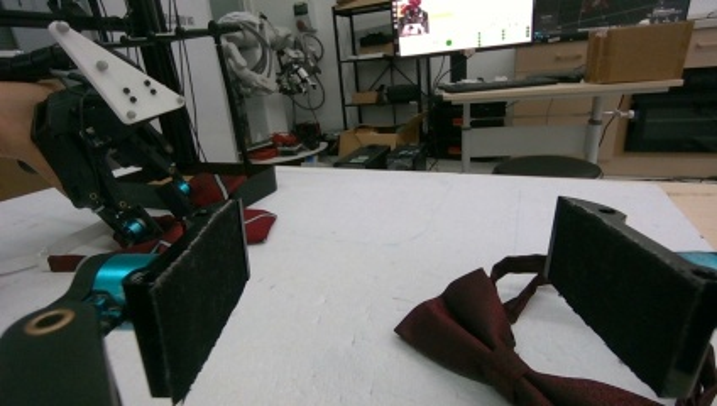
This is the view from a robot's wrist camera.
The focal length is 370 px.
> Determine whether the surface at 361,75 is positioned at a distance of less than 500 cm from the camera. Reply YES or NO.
YES
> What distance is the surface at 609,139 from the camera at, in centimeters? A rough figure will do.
Around 221 cm.
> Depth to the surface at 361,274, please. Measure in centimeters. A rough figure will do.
Maybe 26 cm.
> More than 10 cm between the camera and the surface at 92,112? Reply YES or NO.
YES
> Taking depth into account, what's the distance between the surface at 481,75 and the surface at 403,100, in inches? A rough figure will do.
Close to 25 in.
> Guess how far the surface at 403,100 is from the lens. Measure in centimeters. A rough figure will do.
Close to 303 cm.
